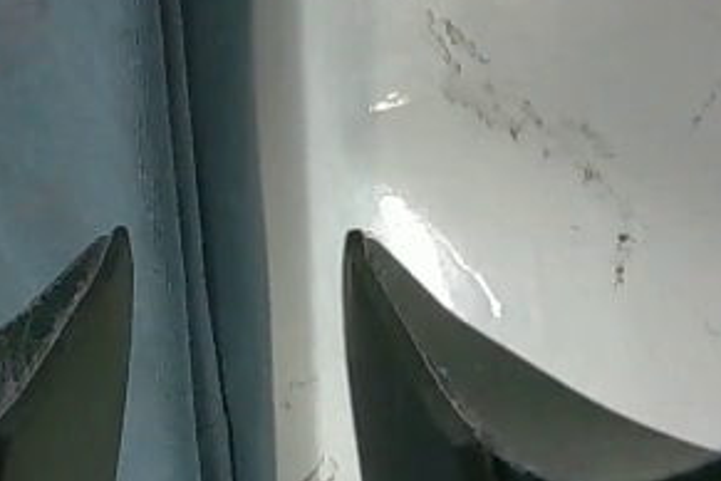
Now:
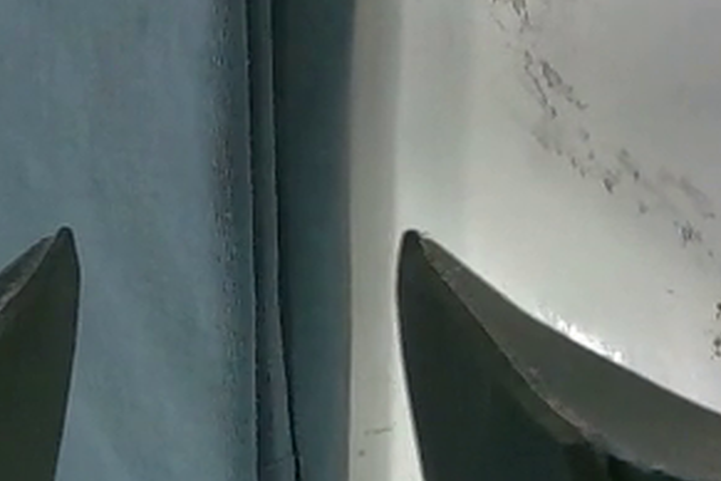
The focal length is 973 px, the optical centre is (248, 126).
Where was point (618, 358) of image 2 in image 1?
[529, 293]
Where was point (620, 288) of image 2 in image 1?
[529, 229]
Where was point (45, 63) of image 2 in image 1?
out of view
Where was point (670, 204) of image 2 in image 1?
[571, 148]
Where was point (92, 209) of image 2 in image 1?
out of view
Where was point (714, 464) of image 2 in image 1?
on the gripper
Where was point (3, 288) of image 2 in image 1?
on the gripper
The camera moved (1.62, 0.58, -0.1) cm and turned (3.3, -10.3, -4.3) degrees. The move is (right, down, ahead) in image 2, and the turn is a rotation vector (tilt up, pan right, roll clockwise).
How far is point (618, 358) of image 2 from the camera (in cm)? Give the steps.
Same point in image 1: (529, 293)
Lens distortion: small
Without the rotation = (529, 293) rotated by (-3.3, 10.3, 4.3) degrees = (719, 395)
Parallax in x = 719 - 618 = 101 px
Pixels from centre = 719 - 248 = 471 px
Depth = (focal length * move right - pixels from centre * move ahead) / parallax = (973 * 1.62 - 471 * (-0.1)) / 101 = (1576.26 - (-47.1)) / 101 = 1623.36 / 101 = 16.1 cm
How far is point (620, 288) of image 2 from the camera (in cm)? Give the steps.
Same point in image 1: (529, 229)
Lens distortion: small
Without the rotation = (529, 229) rotated by (-3.3, 10.3, 4.3) degrees = (723, 325)
Parallax in x = 723 - 620 = 103 px
Pixels from centre = 723 - 248 = 475 px
Depth = (focal length * move right - pixels from centre * move ahead) / parallax = (973 * 1.62 - 475 * (-0.1)) / 103 = (1576.26 - (-47.5)) / 103 = 1623.76 / 103 = 15.8 cm
